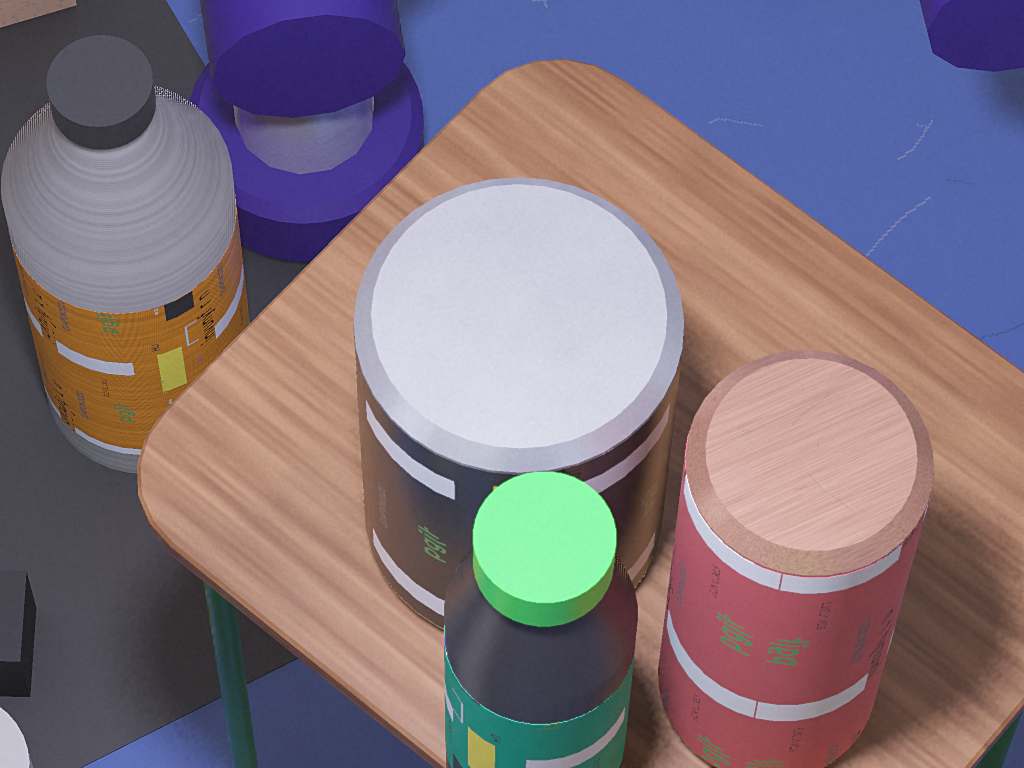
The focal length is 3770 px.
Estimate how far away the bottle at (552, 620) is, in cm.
82.0
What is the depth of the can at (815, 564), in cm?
82.7
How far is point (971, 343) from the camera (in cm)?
96.2
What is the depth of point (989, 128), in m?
1.283
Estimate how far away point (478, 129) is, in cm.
98.7
